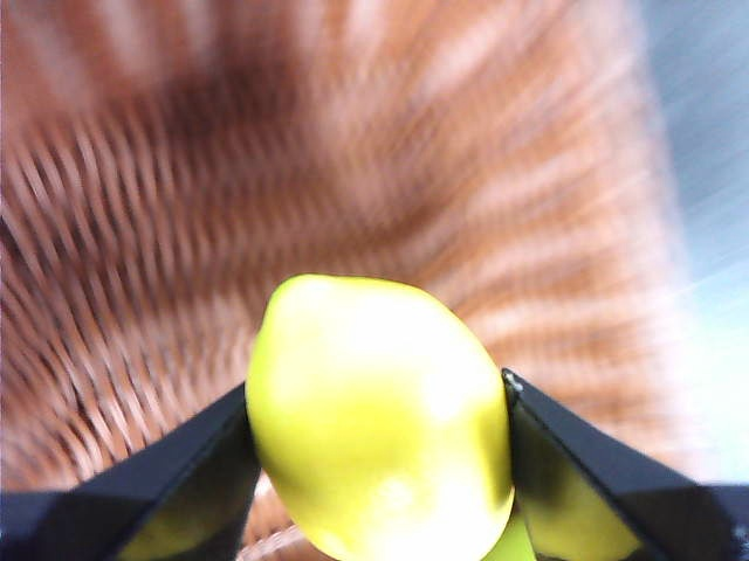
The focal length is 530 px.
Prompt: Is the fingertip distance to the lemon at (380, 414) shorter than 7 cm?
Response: Yes.

